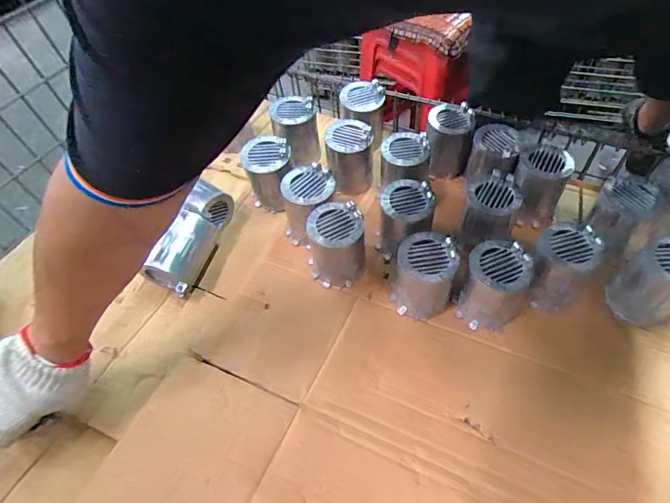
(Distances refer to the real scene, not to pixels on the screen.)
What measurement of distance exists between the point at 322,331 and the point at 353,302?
0.231 feet

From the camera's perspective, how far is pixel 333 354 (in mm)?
616

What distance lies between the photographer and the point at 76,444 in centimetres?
60.1

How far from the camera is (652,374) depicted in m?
0.545

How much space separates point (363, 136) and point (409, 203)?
0.558 feet

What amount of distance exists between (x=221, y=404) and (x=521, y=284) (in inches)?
17.51

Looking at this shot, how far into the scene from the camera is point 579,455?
1.635ft

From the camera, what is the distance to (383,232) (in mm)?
713

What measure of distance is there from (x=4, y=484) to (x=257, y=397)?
0.329 m

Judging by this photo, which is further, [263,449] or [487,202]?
[487,202]

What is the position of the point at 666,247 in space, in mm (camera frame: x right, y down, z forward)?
(464, -5, 526)

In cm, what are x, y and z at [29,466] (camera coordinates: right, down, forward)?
(-40.2, 28.5, 58.2)

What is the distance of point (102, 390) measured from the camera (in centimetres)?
62.6

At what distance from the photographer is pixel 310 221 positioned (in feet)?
2.049

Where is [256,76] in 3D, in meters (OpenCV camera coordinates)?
(-0.085, -0.193, 0.459)

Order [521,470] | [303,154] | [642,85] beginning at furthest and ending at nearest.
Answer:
[303,154] → [642,85] → [521,470]

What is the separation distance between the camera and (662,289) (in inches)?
20.55

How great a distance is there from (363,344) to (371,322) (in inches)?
1.57

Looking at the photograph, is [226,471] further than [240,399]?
No

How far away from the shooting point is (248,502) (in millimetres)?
509

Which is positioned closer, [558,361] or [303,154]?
[558,361]

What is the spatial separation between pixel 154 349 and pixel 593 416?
2.099ft

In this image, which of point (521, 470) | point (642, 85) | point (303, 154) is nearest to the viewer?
point (521, 470)
